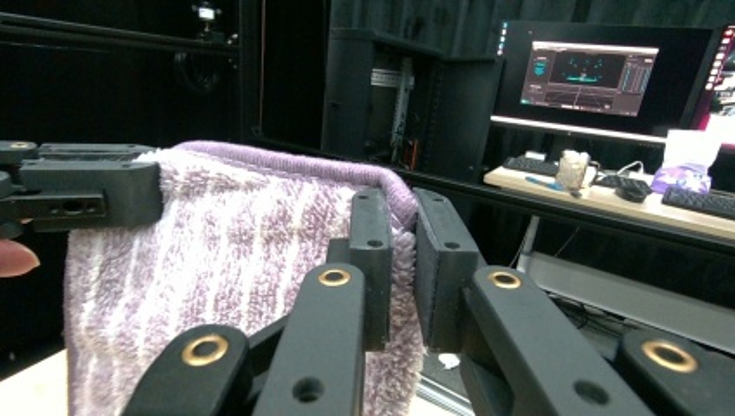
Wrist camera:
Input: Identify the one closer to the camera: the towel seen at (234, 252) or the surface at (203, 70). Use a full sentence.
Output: Comparing the towel seen at (234, 252) and the surface at (203, 70), the smaller distance from the camera belongs to the towel seen at (234, 252).
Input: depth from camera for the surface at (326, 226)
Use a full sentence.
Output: The camera sees the surface at (326, 226) at a depth of 11.8cm.
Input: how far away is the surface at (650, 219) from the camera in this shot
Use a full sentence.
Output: The surface at (650, 219) has a depth from the camera of 93.5cm.
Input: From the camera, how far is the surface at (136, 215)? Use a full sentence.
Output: The distance between the lens and the surface at (136, 215) is 13.5cm.
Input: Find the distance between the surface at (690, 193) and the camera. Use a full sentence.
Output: The camera sees the surface at (690, 193) at a depth of 108.0cm.
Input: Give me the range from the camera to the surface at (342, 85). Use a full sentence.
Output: The surface at (342, 85) lies at roughly 151.0cm from the camera.
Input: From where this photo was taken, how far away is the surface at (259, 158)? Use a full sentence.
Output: The surface at (259, 158) has a depth from the camera of 14.3cm.
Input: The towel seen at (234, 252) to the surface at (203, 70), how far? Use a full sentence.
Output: distance from the towel seen at (234, 252) to the surface at (203, 70) is roughly 132.9cm
